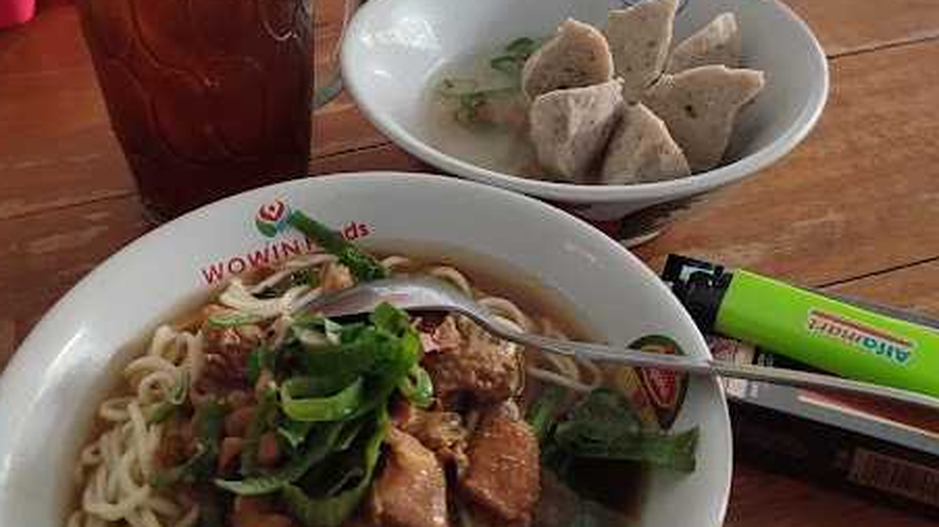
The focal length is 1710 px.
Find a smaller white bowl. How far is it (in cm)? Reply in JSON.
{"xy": [538, 7], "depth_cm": 57.2}
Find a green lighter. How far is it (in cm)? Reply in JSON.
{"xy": [827, 330], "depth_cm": 43.7}
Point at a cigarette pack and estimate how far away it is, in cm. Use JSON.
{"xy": [873, 434], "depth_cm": 41.7}
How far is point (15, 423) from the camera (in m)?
0.40
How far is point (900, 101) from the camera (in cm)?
57.7
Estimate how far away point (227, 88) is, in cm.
49.7
